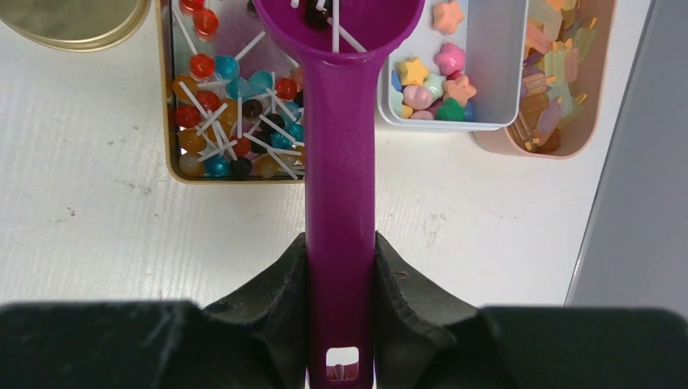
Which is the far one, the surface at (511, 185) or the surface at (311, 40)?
The surface at (511, 185).

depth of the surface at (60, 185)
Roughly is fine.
203 mm.

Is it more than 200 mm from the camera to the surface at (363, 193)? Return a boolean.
False

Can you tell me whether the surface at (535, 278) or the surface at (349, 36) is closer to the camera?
The surface at (349, 36).

